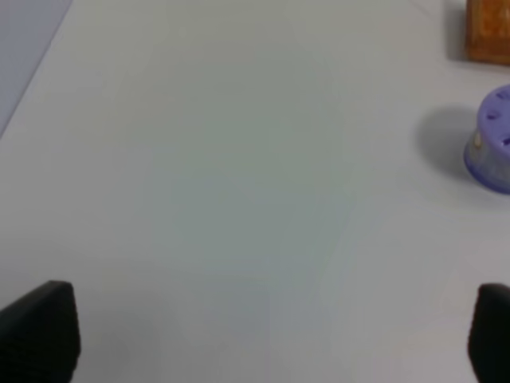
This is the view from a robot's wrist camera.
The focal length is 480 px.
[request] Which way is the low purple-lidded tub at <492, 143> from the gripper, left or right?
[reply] right
